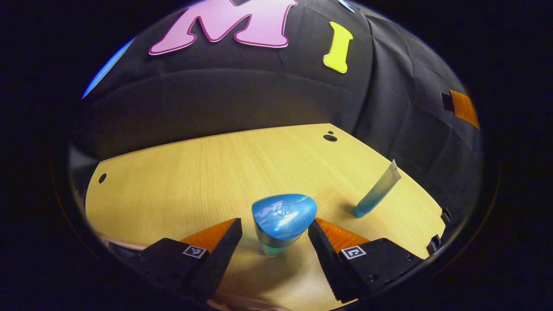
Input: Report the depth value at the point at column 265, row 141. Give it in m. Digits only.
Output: 0.430
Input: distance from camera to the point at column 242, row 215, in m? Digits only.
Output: 0.222
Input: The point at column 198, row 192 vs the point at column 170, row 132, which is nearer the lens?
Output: point at column 198, row 192
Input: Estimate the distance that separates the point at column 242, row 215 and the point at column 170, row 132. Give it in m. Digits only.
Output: 0.355
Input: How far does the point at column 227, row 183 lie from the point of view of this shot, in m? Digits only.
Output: 0.281
